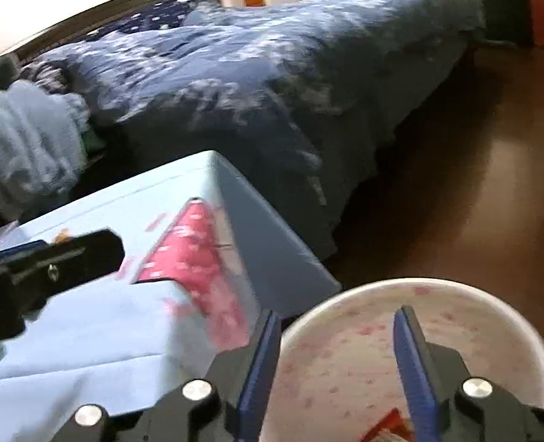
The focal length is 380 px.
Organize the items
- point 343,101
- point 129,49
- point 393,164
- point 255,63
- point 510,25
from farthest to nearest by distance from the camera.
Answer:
1. point 510,25
2. point 393,164
3. point 129,49
4. point 343,101
5. point 255,63

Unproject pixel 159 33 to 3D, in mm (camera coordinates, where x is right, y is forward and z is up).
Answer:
(-380, 1062, 589)

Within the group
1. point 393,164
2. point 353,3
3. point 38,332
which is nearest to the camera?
point 38,332

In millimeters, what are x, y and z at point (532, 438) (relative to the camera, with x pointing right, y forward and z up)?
(51, 53, -45)

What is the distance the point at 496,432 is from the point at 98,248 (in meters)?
0.15

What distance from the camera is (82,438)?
0.06 m

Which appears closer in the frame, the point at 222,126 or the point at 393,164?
the point at 222,126

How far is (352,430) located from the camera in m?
0.38

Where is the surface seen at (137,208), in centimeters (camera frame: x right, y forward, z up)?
(-15.2, 40.4, 1.4)

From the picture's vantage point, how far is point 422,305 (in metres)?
0.30

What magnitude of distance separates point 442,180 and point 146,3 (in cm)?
237.8

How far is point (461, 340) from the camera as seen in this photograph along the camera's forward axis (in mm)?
296

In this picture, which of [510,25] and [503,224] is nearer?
[503,224]

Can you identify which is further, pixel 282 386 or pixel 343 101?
pixel 343 101

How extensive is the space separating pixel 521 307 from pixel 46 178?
44.13 inches

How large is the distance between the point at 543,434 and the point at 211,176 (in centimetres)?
40.6

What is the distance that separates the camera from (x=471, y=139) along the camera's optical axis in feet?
4.09

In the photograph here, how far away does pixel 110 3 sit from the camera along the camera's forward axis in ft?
7.05

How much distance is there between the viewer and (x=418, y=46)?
1066mm

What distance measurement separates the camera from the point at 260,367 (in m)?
0.09

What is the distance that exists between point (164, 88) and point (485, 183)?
3.098 ft

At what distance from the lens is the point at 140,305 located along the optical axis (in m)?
0.26

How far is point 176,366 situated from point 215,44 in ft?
2.96
